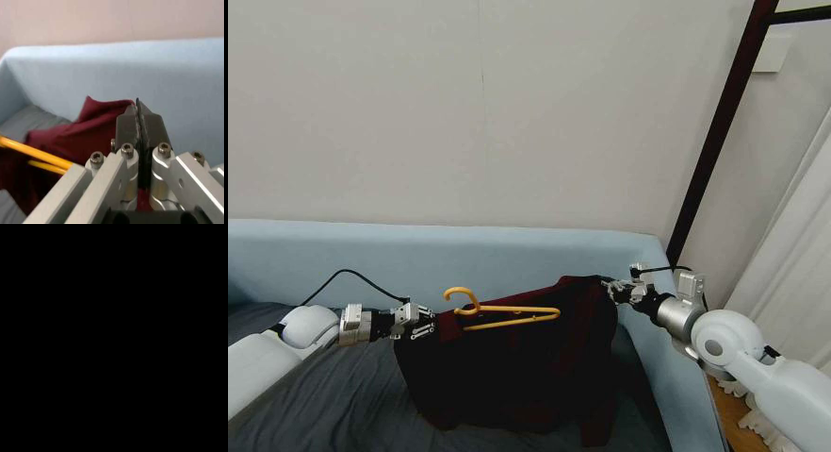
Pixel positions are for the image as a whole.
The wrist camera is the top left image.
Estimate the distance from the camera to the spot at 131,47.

That's 0.596 meters.

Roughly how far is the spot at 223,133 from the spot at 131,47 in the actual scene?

That's roughly 0.393 meters.

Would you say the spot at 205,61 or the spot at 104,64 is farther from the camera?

The spot at 104,64 is further away.

